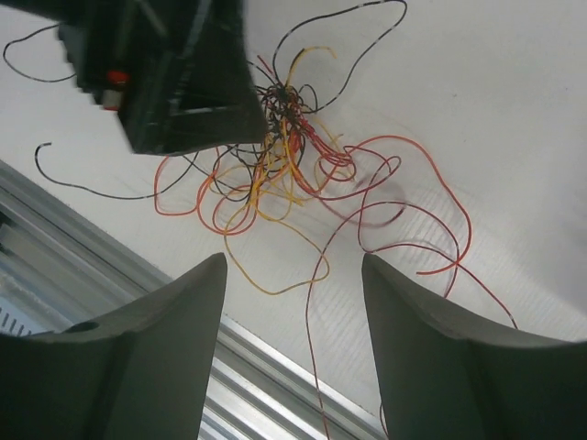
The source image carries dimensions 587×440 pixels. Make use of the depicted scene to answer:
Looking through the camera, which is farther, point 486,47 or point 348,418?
point 348,418

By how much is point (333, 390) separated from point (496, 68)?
0.29 m

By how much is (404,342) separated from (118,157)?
13.16 inches

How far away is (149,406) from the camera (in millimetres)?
75

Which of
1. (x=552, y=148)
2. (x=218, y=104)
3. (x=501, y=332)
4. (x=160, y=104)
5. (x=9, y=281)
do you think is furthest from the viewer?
(x=9, y=281)

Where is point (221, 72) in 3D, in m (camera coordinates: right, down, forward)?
(-0.032, -0.068, 0.158)

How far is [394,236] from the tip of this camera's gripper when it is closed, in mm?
167

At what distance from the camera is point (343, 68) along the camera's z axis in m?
0.29

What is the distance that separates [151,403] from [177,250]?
0.27m

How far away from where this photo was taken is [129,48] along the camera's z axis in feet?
0.48

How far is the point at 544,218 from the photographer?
0.882 ft

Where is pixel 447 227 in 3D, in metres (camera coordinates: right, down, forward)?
(0.122, 0.002, 0.284)

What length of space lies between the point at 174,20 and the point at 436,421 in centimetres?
15.1

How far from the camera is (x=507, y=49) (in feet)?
0.88

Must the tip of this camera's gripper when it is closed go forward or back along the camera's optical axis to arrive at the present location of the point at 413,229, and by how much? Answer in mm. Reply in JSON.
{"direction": "forward", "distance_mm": 141}

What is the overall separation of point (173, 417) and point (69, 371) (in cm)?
4.9

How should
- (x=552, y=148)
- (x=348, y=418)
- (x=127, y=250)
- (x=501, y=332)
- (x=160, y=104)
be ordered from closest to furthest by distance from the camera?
(x=501, y=332)
(x=160, y=104)
(x=552, y=148)
(x=348, y=418)
(x=127, y=250)

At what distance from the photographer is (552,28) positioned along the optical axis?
26.1 centimetres

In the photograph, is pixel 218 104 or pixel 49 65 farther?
pixel 49 65

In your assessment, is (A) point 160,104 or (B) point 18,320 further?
(B) point 18,320

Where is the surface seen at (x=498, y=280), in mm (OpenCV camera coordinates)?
(160, 43, 278)

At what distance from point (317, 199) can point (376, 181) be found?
2.00 inches

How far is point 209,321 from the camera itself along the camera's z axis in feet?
0.40

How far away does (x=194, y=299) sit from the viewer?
4.14 inches

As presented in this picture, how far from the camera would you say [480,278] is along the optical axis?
0.28 meters

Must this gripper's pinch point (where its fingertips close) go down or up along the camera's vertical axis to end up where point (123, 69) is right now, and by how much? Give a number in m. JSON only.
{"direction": "up", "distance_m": 0.083}

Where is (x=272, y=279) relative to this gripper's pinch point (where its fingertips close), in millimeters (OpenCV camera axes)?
(-18, 31, 169)
